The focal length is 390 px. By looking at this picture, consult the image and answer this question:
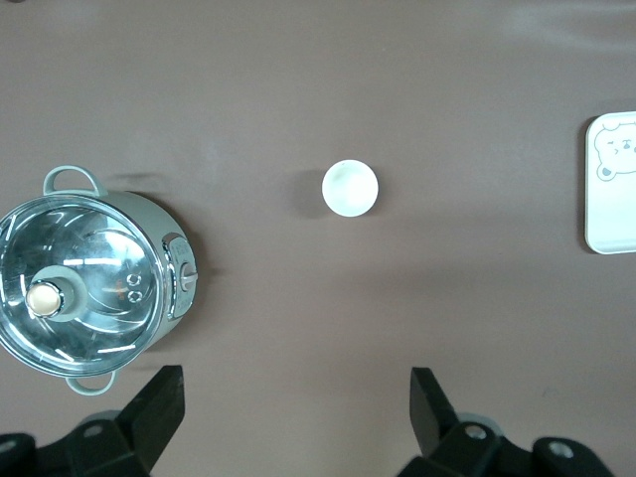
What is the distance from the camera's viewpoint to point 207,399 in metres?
0.649

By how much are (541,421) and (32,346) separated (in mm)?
798

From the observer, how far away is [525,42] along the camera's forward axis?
58.7 centimetres

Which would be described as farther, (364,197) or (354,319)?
(354,319)

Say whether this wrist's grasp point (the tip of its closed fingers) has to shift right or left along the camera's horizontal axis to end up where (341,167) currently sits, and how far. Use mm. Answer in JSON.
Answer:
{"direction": "right", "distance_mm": 38}

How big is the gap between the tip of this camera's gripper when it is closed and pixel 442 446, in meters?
0.074

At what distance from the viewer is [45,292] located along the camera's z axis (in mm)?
438

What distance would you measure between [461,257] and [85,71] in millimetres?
657

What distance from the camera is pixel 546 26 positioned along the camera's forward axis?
58.5 centimetres

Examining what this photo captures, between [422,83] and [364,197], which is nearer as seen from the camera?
[364,197]

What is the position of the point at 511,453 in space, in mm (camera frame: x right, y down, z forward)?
(52, 58, 105)

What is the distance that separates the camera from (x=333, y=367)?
0.644 metres

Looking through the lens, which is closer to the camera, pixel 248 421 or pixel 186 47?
pixel 186 47

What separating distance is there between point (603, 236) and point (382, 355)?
0.407 meters

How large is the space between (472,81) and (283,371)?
55.3 centimetres

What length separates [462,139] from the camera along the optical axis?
60.2cm

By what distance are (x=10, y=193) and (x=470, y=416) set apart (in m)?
0.837

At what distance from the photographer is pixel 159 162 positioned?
60.3 cm

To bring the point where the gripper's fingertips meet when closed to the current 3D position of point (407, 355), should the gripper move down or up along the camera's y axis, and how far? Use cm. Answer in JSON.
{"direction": "down", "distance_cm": 12.6}

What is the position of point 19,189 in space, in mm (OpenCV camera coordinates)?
(-478, -85, 605)

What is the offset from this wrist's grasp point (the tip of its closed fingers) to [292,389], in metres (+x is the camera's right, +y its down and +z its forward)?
(-0.038, 0.184, 0.483)

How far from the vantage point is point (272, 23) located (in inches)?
22.86

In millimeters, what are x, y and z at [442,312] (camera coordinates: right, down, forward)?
(201, 115, 634)

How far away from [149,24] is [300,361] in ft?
1.899

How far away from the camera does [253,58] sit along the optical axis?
0.586 m
